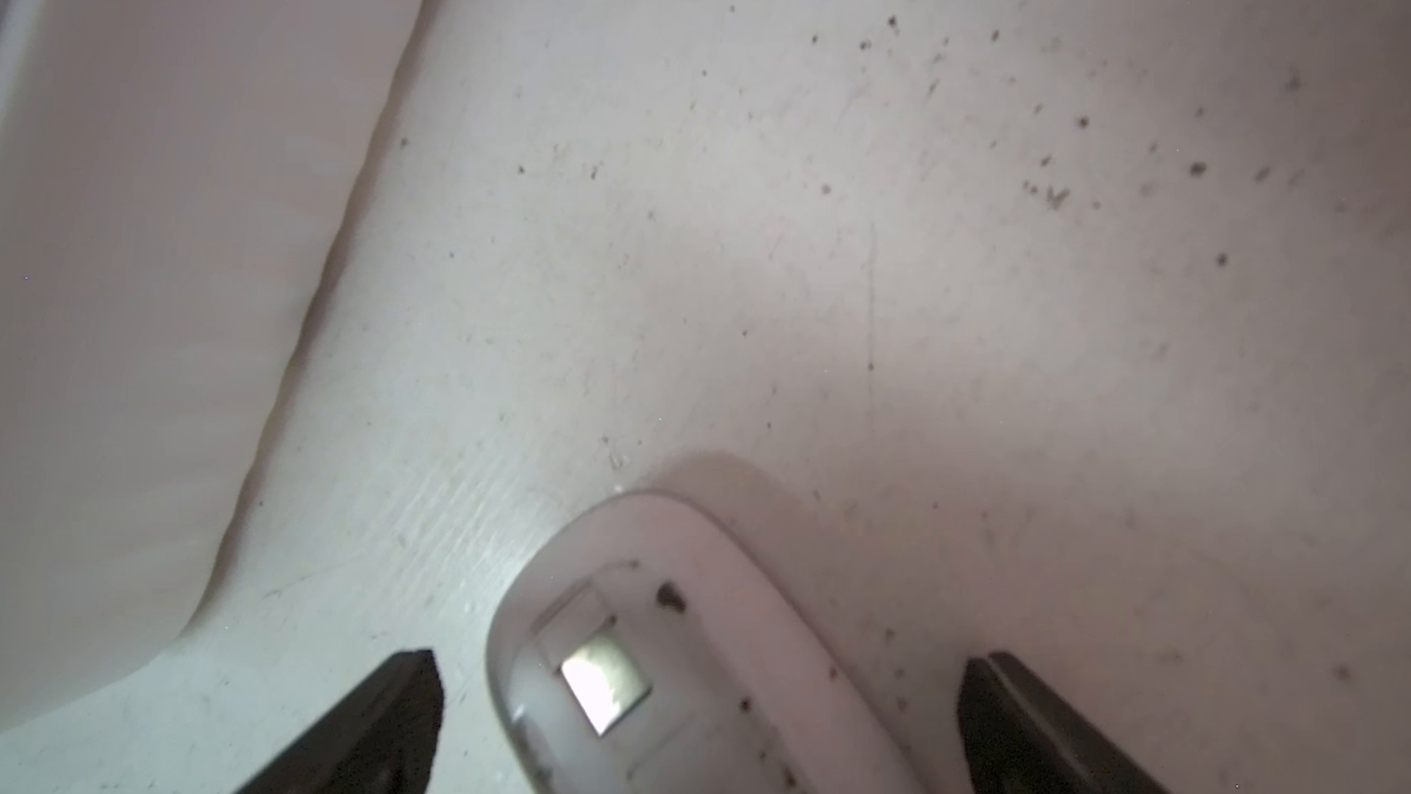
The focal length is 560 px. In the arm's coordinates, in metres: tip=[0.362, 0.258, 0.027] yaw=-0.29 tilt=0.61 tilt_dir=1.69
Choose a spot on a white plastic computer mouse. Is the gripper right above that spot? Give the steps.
White plastic computer mouse: pixel (701, 746)
Where the gripper would land: (714, 687)
Error right in the image: about 0.000 m
Error up in the image: about -0.005 m
Image right, in the arm's axes = (cos(yaw), sin(yaw)) = (cos(-0.29), sin(-0.29)) = (0.958, -0.286)
Image up, in the arm's axes = (-sin(yaw), cos(yaw)) = (0.286, 0.958)
Move = error right * image right + error up * image up = 0.000 * (0.958, -0.286) + (-0.005) * (0.286, 0.958) = (-0.001, -0.005) m
Goal = tip + move = (0.362, 0.258) + (-0.001, -0.005) = (0.361, 0.253) m
Distance to move = sqrt((-0.001)^2 + (-0.005)^2) = 0.005 m
Lined up (within 0.02 m)? 0.005 < 0.02, so yes
